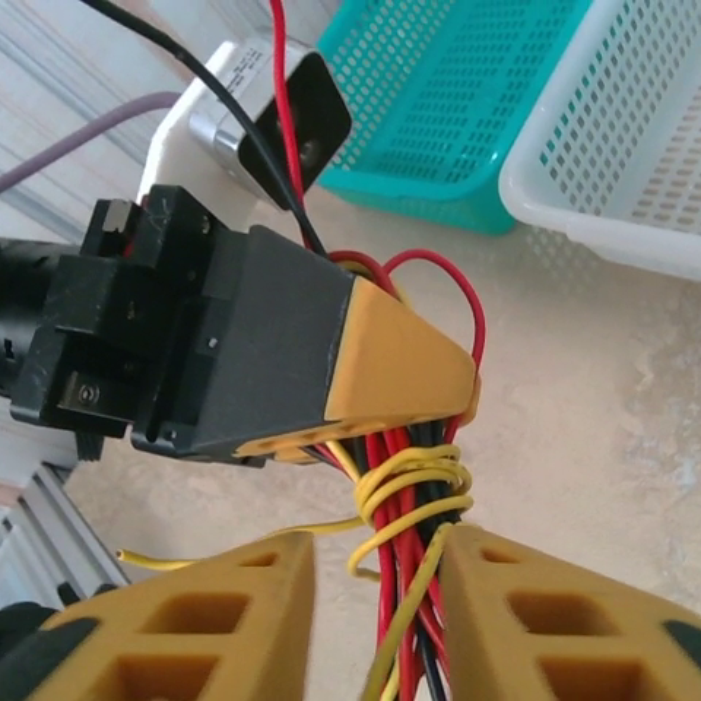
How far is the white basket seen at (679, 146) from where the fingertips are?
Roughly 43.0 cm.
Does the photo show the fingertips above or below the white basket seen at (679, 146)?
Below.
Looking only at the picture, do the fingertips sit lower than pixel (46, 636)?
No.
